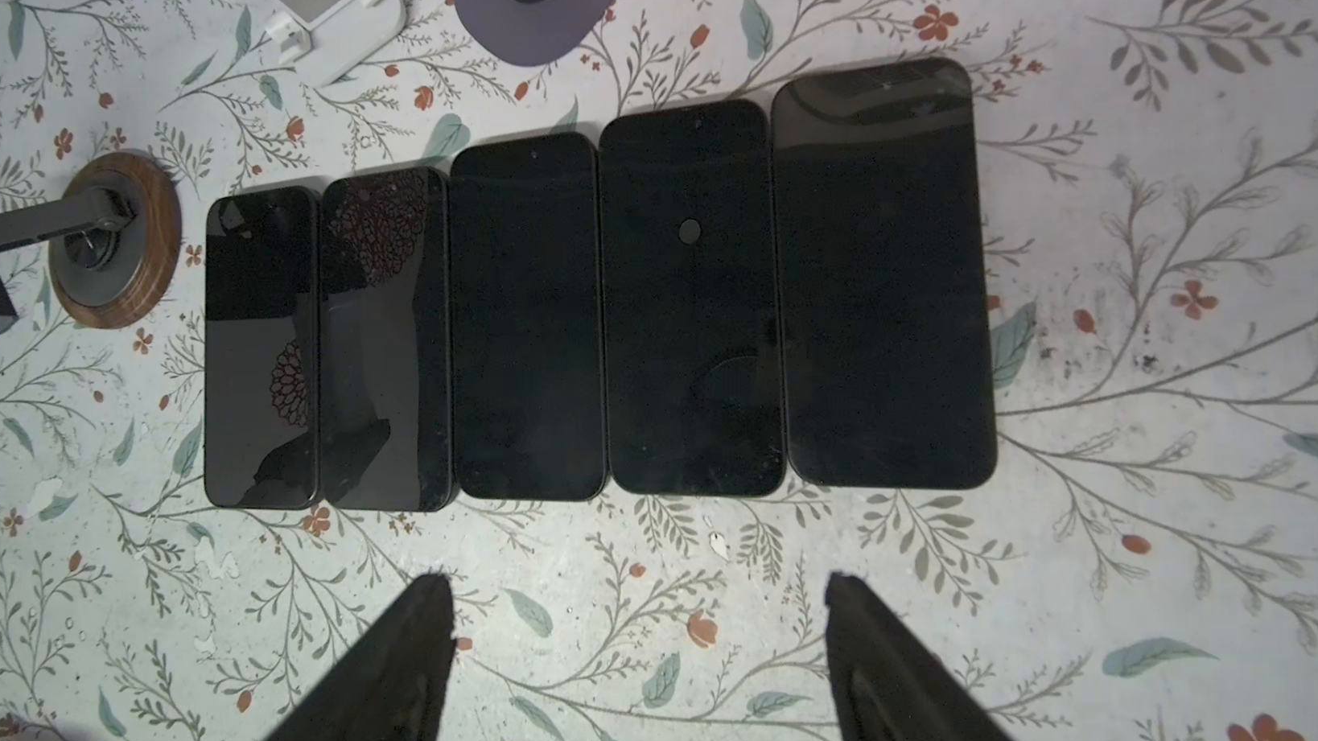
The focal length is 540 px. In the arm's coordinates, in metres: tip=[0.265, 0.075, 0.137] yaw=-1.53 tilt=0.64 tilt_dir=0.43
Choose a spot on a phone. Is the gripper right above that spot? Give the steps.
Phone: at (888, 361)
Going straight down, the gripper lands at: (718, 473)
Offset right in the picture ≈ 0.063 m
Offset up in the picture ≈ 0.040 m
Picture right, in the arm's axes = (cos(yaw), sin(yaw)) = (cos(-1.53), sin(-1.53)) = (0.041, -0.999)
Picture up, in the arm's axes = (-sin(yaw), cos(yaw)) = (0.999, 0.041)
Move = offset right × picture right + offset up × picture up = 0.063 × (0.041, -0.999) + 0.040 × (0.999, 0.041) = (0.043, -0.061) m
Target = tip + move = (0.265, 0.075) + (0.043, -0.061) = (0.308, 0.014) m
Length of the move = √(0.043² + (-0.061)²) = 0.075 m
Lined up (within 0.02 m)? 0.075 ≥ 0.02, so no
